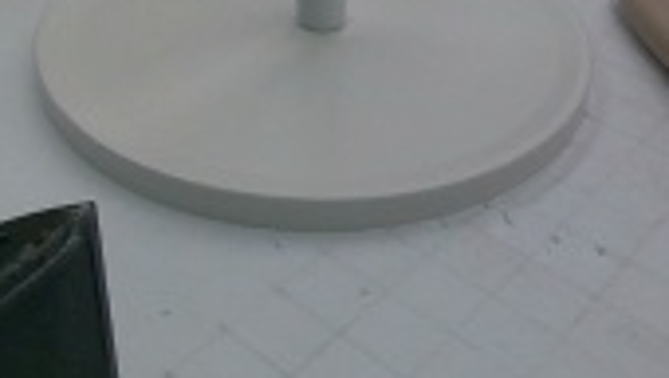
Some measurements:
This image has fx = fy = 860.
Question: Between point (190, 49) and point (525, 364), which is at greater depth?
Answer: point (190, 49)

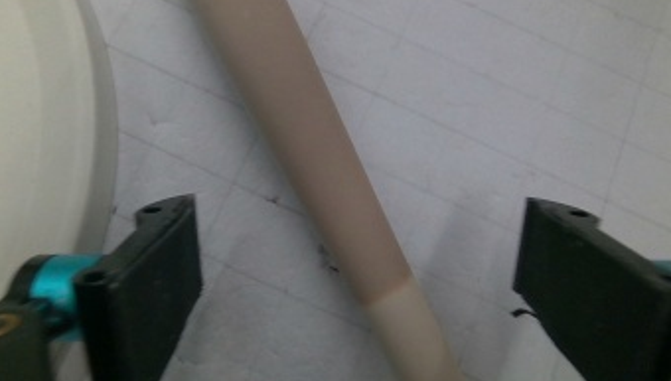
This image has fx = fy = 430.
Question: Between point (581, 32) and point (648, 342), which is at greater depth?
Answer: point (581, 32)

